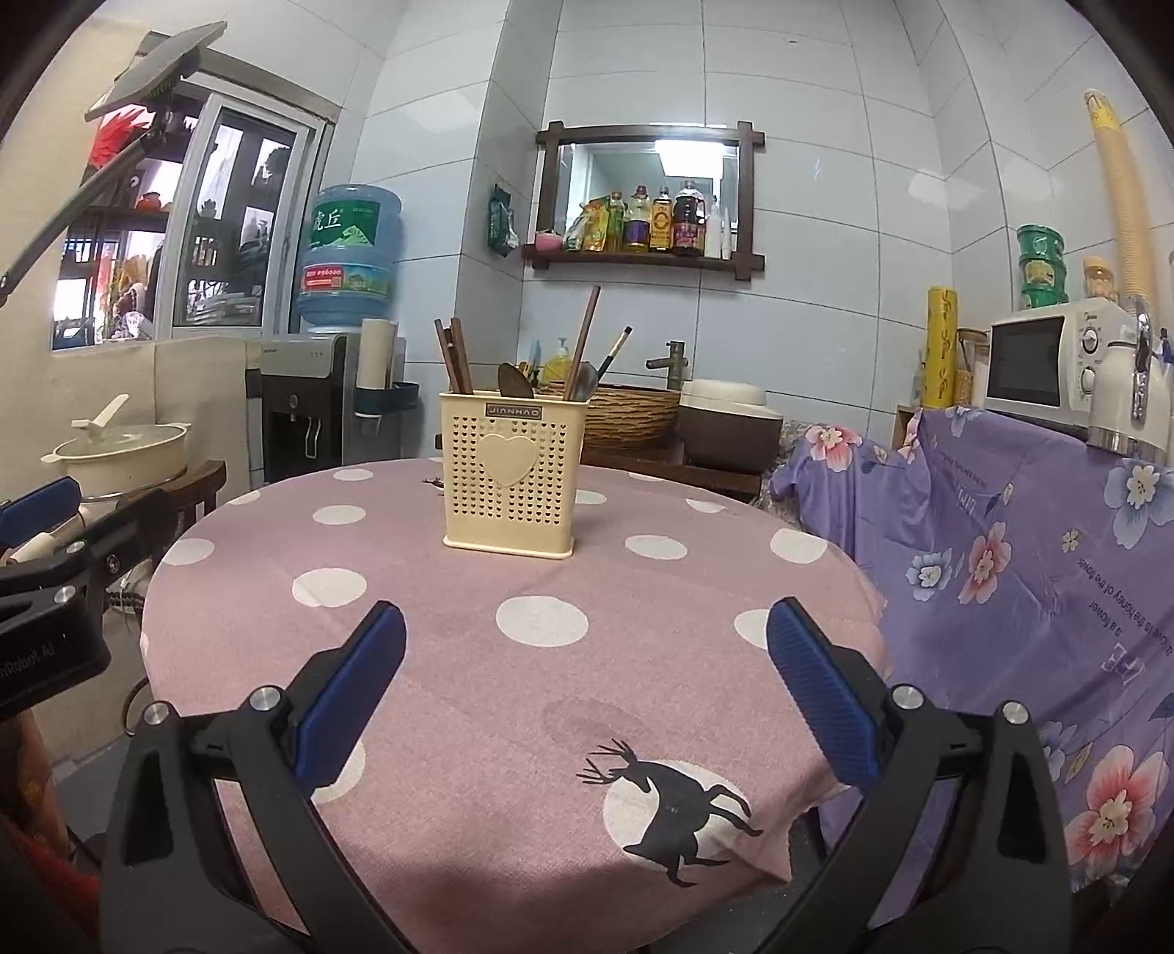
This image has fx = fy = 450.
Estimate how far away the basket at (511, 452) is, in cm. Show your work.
Physical span ≈ 13.1 cm
Opposite edges: (444, 467), (576, 480)
Span in pixels = sqrt((576 - 444)^2 + (480 - 467)^2) = 133 px
Depth = focal length * physical span / span in pixels = 450 * 13.1 / 133 = 44.3 cm
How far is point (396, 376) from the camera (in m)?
1.17
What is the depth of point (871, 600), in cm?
39.8
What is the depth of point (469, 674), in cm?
25.7
